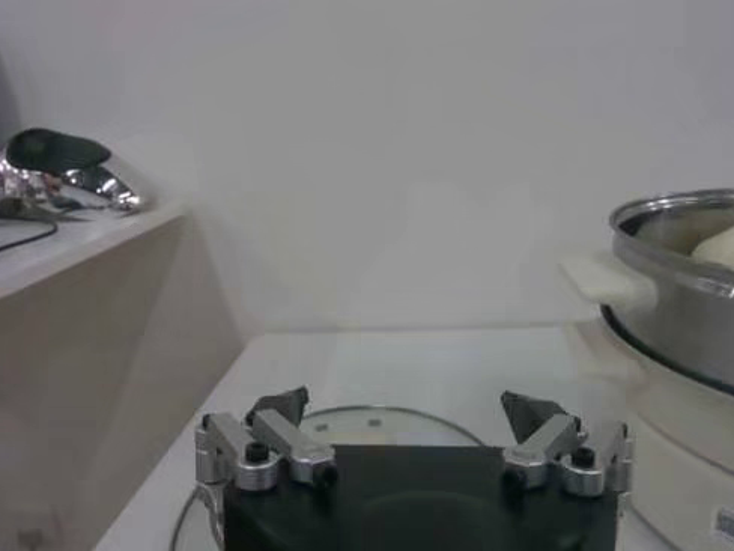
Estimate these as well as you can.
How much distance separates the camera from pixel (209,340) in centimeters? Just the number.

78

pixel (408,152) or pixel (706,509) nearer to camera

pixel (706,509)

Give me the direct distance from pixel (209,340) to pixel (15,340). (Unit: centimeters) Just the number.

34

